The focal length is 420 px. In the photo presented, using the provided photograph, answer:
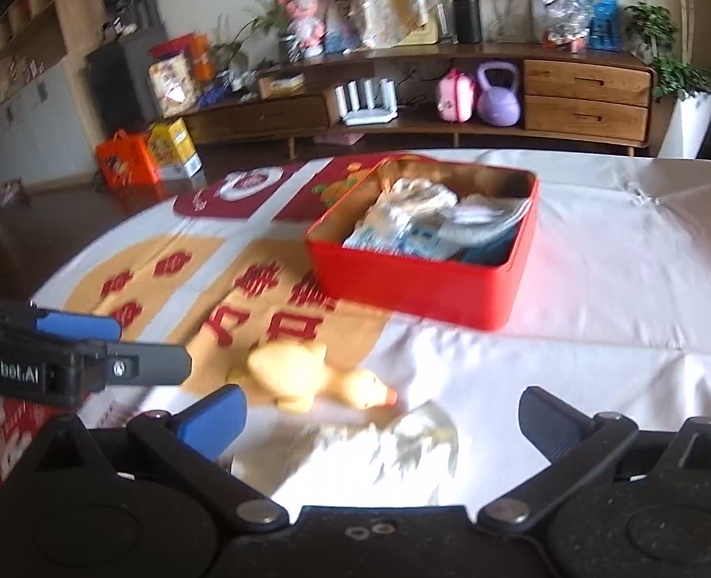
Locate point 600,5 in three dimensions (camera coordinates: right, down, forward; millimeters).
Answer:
(977, -1175, 1223)

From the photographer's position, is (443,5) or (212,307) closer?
(212,307)

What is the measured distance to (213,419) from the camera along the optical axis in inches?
4.23

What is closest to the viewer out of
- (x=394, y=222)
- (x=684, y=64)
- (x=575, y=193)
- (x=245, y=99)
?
(x=394, y=222)

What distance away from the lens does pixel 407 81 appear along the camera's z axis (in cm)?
182.6

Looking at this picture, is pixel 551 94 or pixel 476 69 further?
pixel 476 69

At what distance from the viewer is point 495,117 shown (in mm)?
1511

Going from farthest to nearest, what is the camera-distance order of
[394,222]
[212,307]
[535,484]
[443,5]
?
[443,5], [212,307], [394,222], [535,484]

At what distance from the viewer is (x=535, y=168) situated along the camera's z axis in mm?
531

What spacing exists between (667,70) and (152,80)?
2459 mm

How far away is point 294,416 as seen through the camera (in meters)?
0.298

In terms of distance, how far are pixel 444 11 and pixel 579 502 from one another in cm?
195.8

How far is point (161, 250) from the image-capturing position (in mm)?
537

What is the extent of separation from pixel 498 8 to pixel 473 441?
188.9cm

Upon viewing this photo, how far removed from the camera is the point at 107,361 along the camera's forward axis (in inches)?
5.47

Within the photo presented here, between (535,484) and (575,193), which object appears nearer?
(535,484)

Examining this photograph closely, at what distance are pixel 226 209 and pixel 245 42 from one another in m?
1.887

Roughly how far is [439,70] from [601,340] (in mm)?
1802

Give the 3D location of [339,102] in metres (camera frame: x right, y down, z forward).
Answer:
(-0.082, -0.845, 1.791)

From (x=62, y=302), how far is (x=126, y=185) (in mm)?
2195

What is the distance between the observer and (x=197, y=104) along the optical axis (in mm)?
2018

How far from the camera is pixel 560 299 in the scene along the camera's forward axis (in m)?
0.338

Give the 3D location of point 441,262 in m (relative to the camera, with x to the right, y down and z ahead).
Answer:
(0.063, -0.019, 0.306)
